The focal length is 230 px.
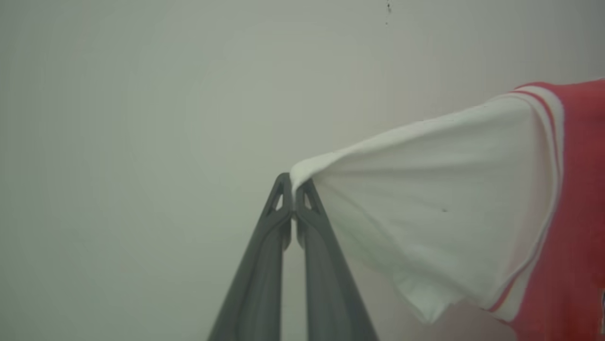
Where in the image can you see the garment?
(435, 213)

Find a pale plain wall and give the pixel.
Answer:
(142,118)

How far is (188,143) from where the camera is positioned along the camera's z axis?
38.4 centimetres
